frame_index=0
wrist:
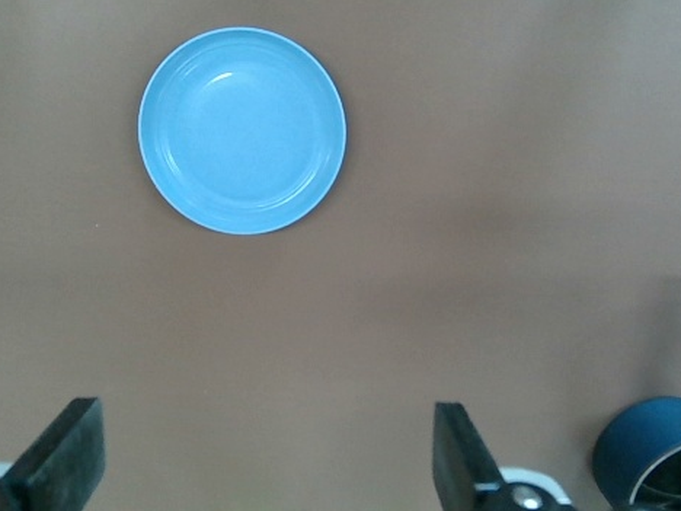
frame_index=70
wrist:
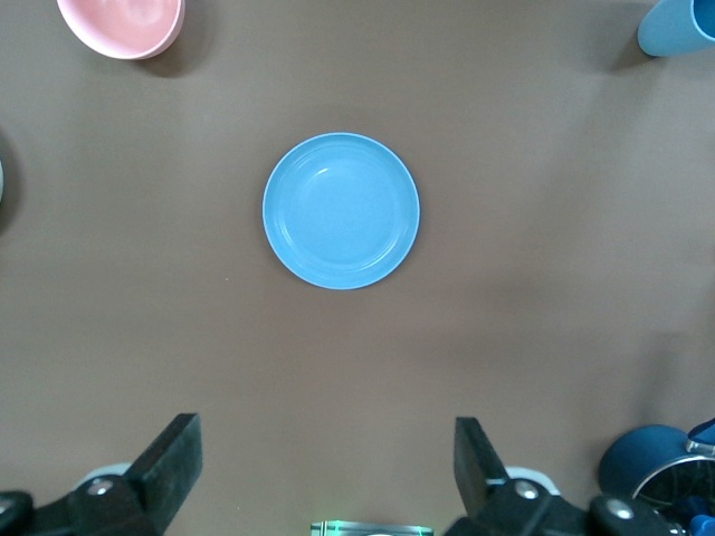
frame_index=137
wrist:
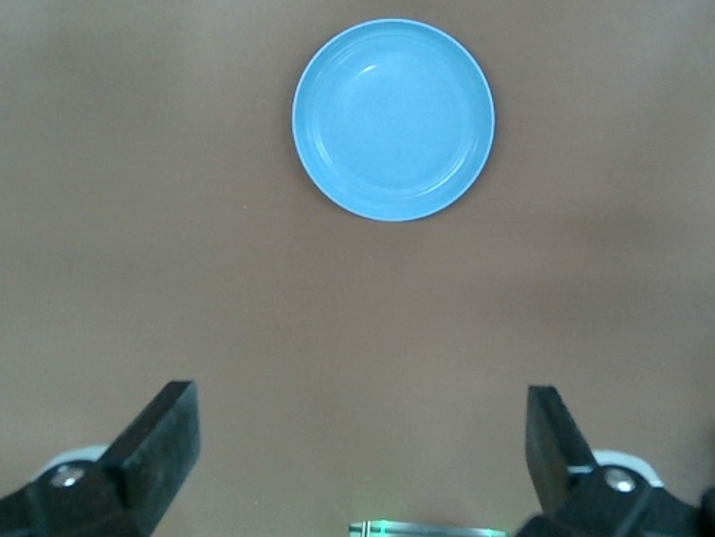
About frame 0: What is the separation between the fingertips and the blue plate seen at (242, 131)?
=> The separation between the fingertips and the blue plate seen at (242, 131) measures 420 millimetres.
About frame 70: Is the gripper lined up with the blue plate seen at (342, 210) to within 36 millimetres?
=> Nope.
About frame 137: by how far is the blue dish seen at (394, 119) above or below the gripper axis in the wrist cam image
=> In end-effector coordinates, the vertical delta from the gripper's pointing axis to the blue dish seen at (394, 119) is 88 millimetres up.
